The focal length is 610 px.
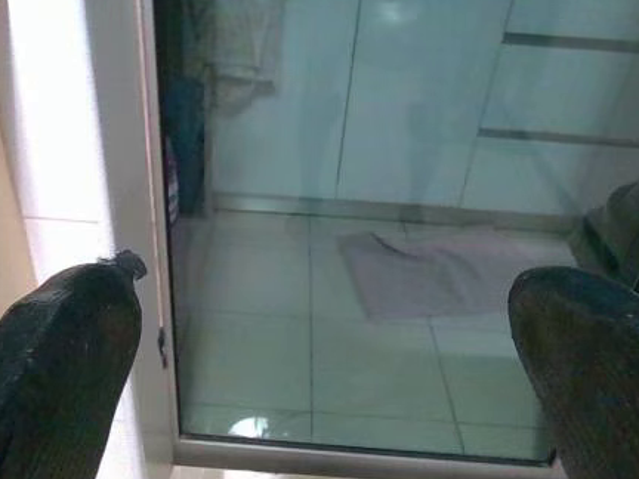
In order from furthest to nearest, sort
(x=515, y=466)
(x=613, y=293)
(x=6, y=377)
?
(x=515, y=466) → (x=613, y=293) → (x=6, y=377)

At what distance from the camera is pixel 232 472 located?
0.926 metres

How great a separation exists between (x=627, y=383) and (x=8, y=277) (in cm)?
49.6

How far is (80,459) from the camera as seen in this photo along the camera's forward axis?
7.3 centimetres

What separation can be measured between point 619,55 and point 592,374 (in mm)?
824

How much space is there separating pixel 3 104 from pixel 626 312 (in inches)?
18.19

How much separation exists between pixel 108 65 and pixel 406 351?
0.656 meters

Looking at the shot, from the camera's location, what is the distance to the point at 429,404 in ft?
3.320

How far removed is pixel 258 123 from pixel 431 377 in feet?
1.601

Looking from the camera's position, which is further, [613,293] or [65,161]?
[65,161]

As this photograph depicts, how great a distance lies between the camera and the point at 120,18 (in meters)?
0.471

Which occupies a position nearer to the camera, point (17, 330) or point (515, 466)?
point (17, 330)

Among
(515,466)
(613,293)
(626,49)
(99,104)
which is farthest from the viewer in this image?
(515,466)

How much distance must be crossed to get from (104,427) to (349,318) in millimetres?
851

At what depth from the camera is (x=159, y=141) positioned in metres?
0.656

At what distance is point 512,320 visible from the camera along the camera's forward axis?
102 millimetres

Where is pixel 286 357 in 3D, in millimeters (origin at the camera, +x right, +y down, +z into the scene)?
(-54, 185, 949)

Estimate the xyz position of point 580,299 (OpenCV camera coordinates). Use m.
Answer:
(0.035, 0.008, 0.083)

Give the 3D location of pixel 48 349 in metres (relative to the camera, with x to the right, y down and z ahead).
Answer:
(-0.031, 0.013, 0.067)

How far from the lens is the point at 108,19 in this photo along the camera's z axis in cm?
44.8

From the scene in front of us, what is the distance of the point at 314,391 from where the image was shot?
0.989 m

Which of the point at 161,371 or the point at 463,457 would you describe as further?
the point at 463,457

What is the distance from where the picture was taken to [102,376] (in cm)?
7.9
